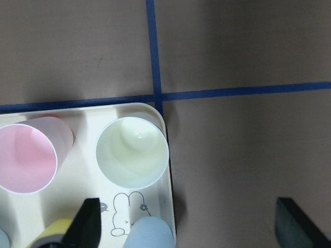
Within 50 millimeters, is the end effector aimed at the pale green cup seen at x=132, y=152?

No

